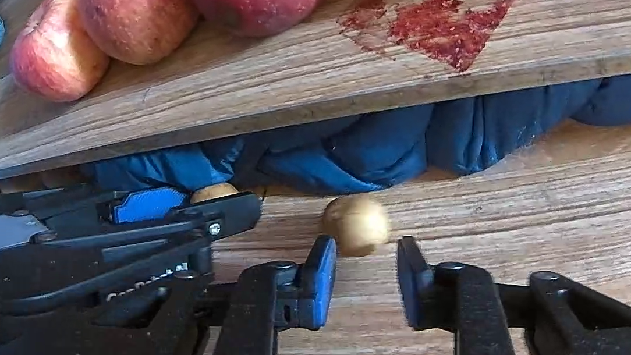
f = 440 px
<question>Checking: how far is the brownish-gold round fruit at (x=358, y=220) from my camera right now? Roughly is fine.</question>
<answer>15 centimeters.</answer>
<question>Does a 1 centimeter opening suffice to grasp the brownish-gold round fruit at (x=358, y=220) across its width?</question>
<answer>No.</answer>
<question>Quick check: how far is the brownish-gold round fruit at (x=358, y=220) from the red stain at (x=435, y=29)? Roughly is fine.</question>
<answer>7 centimeters.</answer>
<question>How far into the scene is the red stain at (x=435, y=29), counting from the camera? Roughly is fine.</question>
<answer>15 centimeters.</answer>
